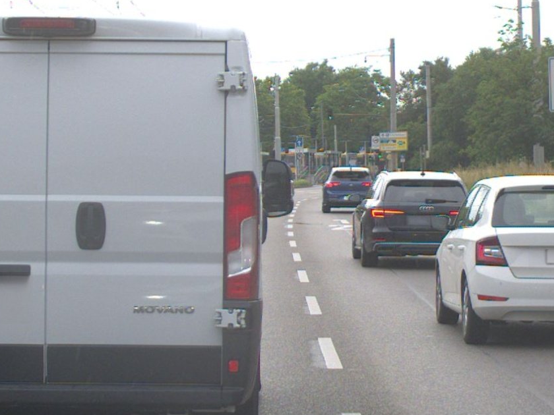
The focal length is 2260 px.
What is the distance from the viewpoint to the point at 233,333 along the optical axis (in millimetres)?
9901

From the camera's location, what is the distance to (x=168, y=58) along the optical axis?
995 centimetres

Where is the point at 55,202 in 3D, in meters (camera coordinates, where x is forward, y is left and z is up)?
(9.92, 0.97, 0.02)

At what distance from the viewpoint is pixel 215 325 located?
32.5 ft

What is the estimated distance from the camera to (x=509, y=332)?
18.4 meters

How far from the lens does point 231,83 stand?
32.6 feet

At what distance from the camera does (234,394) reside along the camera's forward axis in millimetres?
9834

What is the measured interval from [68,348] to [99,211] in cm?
62

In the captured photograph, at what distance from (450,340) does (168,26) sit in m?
10.5

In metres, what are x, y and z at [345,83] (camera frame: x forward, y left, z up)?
(9.98, -0.30, 0.54)

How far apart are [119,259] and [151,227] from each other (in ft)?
0.65

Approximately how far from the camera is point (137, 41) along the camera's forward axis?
9.89 meters

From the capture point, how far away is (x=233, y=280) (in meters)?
9.94

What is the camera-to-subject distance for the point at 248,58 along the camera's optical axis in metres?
9.93

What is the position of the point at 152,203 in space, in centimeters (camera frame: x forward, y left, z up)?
(989, 54, 2)

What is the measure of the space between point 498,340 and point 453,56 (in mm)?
48858

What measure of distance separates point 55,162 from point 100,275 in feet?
1.75

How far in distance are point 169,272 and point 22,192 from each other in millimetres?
736
